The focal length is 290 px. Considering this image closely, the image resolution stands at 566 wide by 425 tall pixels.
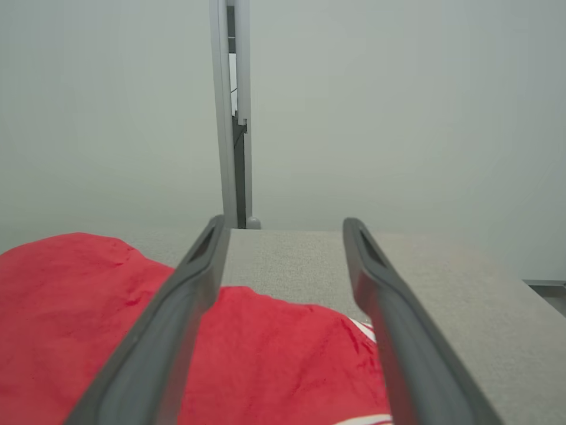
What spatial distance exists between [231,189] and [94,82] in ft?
1.274

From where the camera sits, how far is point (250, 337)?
23.2 cm

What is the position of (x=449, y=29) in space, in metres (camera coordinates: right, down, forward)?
(0.351, -0.386, 0.586)

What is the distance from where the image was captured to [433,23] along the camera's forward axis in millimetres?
584

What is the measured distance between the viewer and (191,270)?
83mm

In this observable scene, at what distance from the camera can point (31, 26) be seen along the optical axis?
603 mm

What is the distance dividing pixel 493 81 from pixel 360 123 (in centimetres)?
30.3

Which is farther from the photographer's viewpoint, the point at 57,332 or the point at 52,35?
the point at 52,35

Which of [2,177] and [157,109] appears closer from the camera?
[157,109]

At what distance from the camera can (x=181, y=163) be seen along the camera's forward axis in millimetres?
721

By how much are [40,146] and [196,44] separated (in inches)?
18.43

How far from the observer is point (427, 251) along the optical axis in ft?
1.366

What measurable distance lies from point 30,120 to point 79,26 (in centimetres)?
25.9

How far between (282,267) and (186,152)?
475 millimetres

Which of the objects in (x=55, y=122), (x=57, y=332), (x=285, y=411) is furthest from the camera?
(x=55, y=122)

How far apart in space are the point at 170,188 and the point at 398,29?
642mm

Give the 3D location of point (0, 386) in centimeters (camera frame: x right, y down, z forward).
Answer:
(-20.2, 12.4, 19.9)

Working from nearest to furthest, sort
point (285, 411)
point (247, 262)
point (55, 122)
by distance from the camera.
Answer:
point (285, 411), point (247, 262), point (55, 122)

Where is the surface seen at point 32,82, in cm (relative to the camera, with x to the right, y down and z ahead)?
(-57.7, -29.7, 64.8)

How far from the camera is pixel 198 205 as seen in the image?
76.5 cm

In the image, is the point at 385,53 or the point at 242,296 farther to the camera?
the point at 385,53

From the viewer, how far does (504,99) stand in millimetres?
631

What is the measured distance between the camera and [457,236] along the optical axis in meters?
0.772
